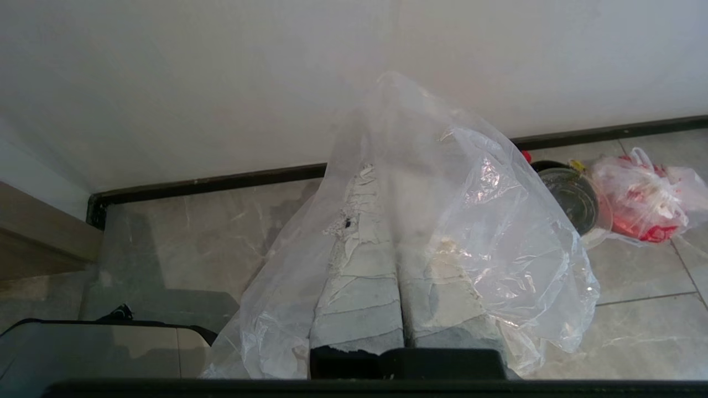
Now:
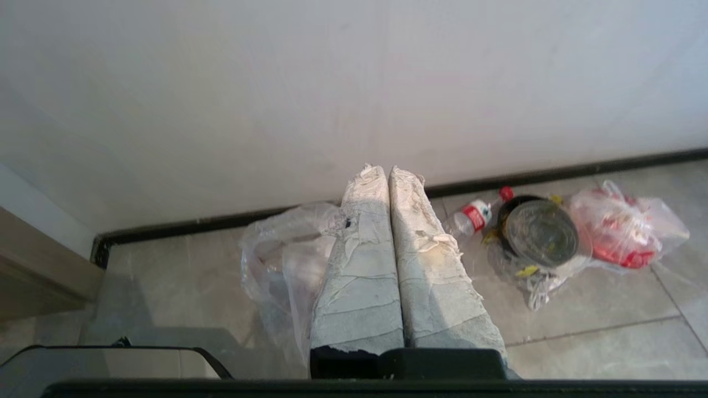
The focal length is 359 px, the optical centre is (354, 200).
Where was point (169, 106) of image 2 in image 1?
[152, 61]
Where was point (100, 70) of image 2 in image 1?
[66, 18]
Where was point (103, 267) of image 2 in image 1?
[100, 228]
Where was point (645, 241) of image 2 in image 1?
[670, 214]
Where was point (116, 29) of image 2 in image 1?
out of view
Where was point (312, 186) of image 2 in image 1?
[316, 146]
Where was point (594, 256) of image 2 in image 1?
[613, 229]
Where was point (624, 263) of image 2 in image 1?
[644, 237]
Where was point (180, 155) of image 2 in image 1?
[170, 114]
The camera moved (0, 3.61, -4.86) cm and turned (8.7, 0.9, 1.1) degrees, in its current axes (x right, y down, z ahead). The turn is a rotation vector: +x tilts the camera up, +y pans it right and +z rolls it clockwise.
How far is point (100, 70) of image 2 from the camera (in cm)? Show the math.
Same point in image 1: (66, 18)
Lens distortion: small
Without the rotation = (66, 18) rotated by (-8.7, -0.9, -1.1) degrees = (72, 86)
Parallax in x = 72 - 100 = -28 px
Pixels from centre = 72 - 354 = -282 px
Depth = (focal length * move right - pixels from centre * move ahead) / parallax = (359 * 0 - (-282) * (-4.86)) / (-28) = (0 - 1370.52) / (-28) = -1370.52 / (-28) = 48.9 cm
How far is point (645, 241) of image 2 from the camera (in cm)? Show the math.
Same point in image 1: (670, 214)
Lens distortion: small
Without the rotation = (670, 214) rotated by (-8.7, -0.9, -1.1) degrees = (666, 263)
Parallax in y = 263 - 241 = 22 px
Pixels from centre = 263 - 200 = 63 px
Depth = (focal length * move down - pixels from centre * move ahead) / parallax = (359 * 3.61 - 63 * (-4.86)) / 22 = (1295.99 - (-306.18)) / 22 = 1602.17 / 22 = 72.8 cm
